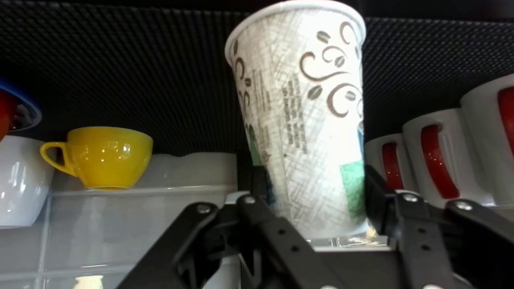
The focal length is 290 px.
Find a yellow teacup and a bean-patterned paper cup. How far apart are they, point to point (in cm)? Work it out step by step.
Yellow teacup: at (111, 156), depth ≈ 32.1 cm
Bean-patterned paper cup: at (301, 108), depth ≈ 13.3 cm
Gap in the image plane ≈ 18.2 cm
Depth gap = 32.1 − 13.3 = 18.8 cm
Distance = √(gap in the image plane² + depth gap²) = √(18.2² + 18.8²) = 26.2 cm
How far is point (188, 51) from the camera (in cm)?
19.2
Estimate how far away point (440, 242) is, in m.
0.09
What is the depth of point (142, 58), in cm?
19.7
